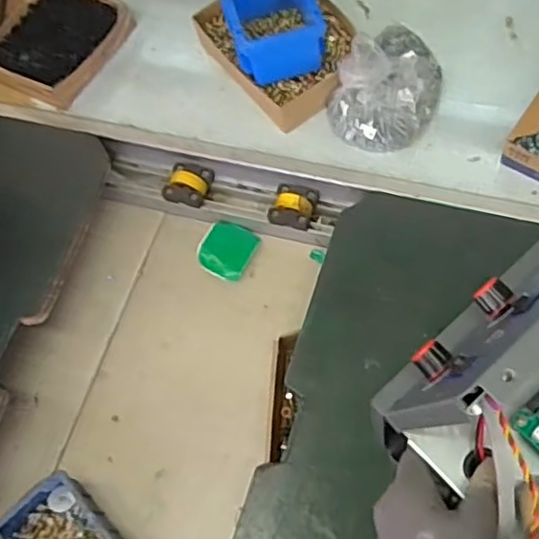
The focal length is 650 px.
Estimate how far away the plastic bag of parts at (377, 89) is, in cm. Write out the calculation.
Edges: (390, 25), (390, 152)
True span ~ 15.7 cm
Apparent span = 152 - 25 = 127 px
Depth = focal length * true span / apparent span = 650 * 15.7 / 127 = 80.4 cm
